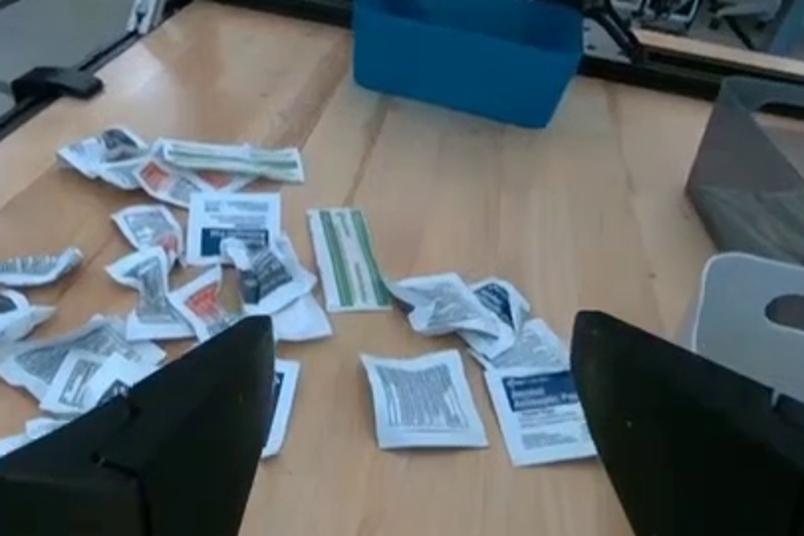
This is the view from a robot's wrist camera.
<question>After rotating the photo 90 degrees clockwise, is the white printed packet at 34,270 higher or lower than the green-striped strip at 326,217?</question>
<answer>higher</answer>
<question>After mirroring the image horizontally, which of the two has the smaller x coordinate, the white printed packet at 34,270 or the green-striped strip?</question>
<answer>the green-striped strip</answer>
